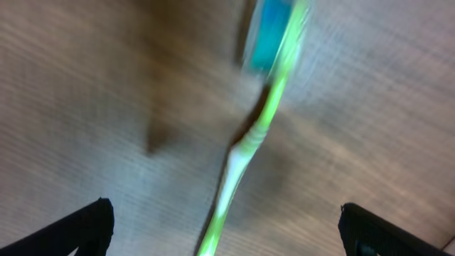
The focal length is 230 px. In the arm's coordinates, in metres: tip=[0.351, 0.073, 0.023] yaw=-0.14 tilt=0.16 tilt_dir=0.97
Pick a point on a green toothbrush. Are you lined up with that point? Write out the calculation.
Green toothbrush: at (244, 149)
Where the gripper would land: (222, 172)
Gap right in the image ≈ 0.011 m
Gap up in the image ≈ 0.014 m
Image right, in the arm's axes = (cos(yaw), sin(yaw)) = (cos(-0.14), sin(-0.14)) = (0.990, -0.140)
Image up, in the arm's axes = (-sin(yaw), cos(yaw)) = (0.140, 0.990)
Move = gap right × image right + gap up × image up = 0.011 × (0.990, -0.140) + 0.014 × (0.140, 0.990) = (0.013, 0.012) m
New position = tip + move = (0.351, 0.073) + (0.013, 0.012) = (0.364, 0.085) m
Length of the move = √(0.013² + 0.012²) = 0.018 m
Lined up (within 0.02 m)? 0.018 < 0.02, so yes
